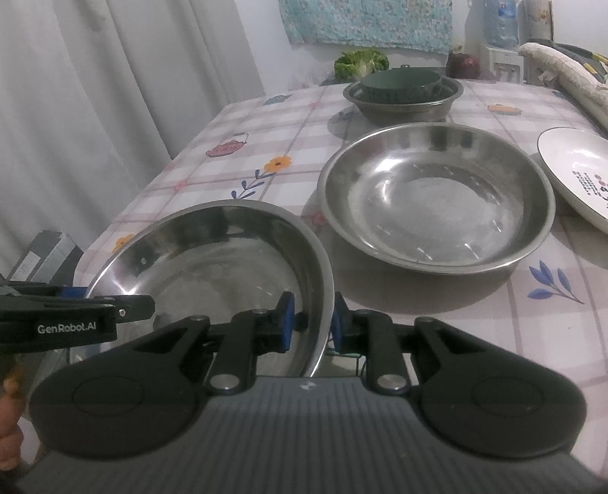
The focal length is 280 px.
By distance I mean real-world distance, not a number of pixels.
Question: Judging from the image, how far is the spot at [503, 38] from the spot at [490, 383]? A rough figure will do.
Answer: Approx. 81 inches

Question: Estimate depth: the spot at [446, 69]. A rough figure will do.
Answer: Approx. 23 inches

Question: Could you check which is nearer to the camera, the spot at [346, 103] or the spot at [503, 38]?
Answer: The spot at [346, 103]

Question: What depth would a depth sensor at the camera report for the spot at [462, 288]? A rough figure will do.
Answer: Approx. 7 inches

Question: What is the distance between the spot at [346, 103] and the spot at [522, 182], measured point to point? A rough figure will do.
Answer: Approx. 13 inches

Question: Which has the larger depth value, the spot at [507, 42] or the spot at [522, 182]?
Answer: The spot at [507, 42]

